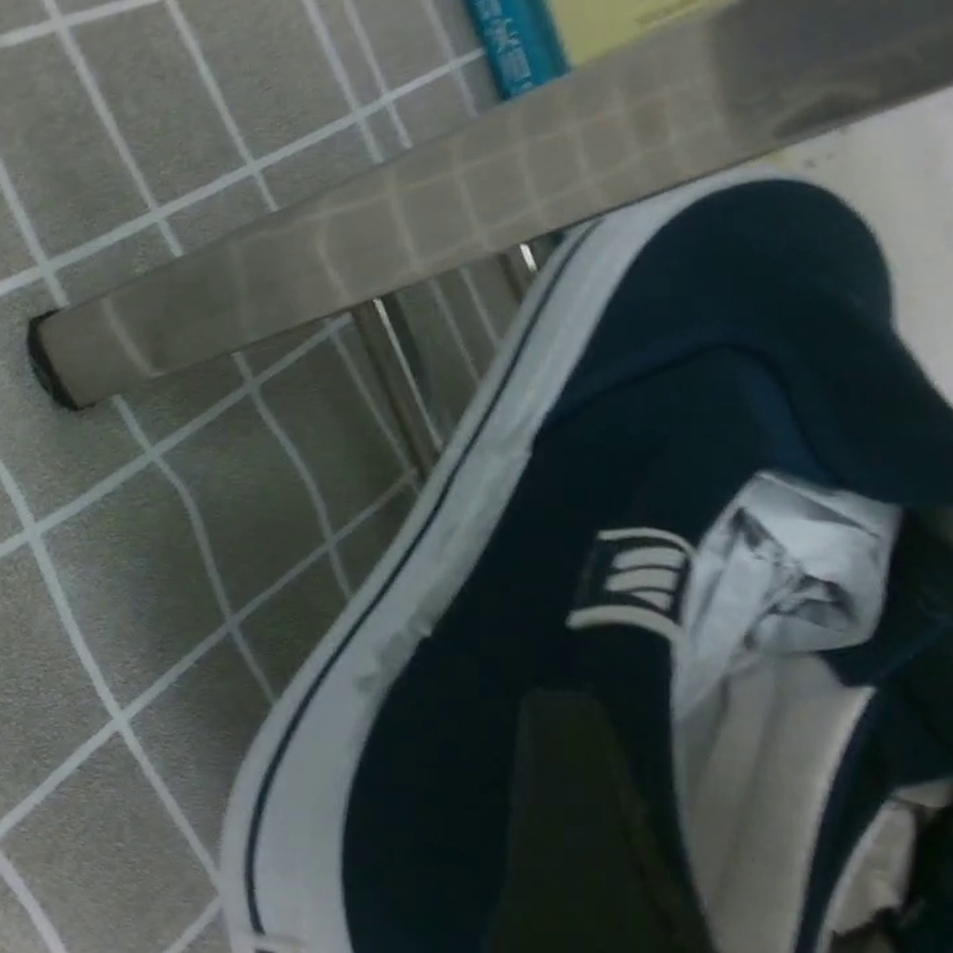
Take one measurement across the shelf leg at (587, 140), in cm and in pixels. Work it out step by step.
Actual span ~ 2.0 cm
Endpoints: (564, 75), (613, 208)
Span in pixels = sqrt((613 - 564)**2 + (208 - 75)**2) = 142 px
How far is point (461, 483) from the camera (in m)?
0.225
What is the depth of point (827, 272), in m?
0.263
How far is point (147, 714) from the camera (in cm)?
26.8
